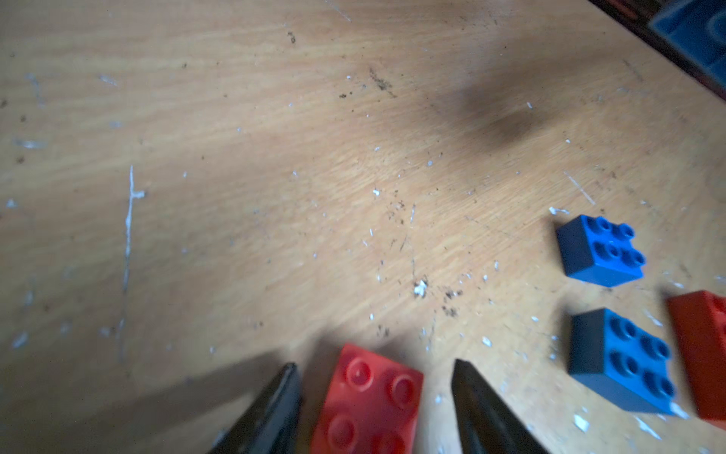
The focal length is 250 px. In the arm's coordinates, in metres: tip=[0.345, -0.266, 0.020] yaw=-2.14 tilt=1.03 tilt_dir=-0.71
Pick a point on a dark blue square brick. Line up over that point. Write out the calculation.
Dark blue square brick: pixel (618, 356)
Where the gripper would land: (371, 373)
Error right in the image ≈ 0.109 m
Error up in the image ≈ 0.007 m
Image right, in the arm's axes = (cos(yaw), sin(yaw)) = (cos(-2.14), sin(-2.14)) = (-0.539, -0.842)
Image up, in the arm's axes = (-sin(yaw), cos(yaw)) = (0.842, -0.539)
Move = error right × image right + error up × image up = 0.109 × (-0.539, -0.842) + 0.007 × (0.842, -0.539) = (-0.053, -0.096) m
Target = tip + move = (0.345, -0.266) + (-0.053, -0.096) = (0.292, -0.362) m
Distance to move = √((-0.053)² + (-0.096)²) = 0.110 m
Already lined up (within 0.02 m)? 0.110 ≥ 0.02, so no
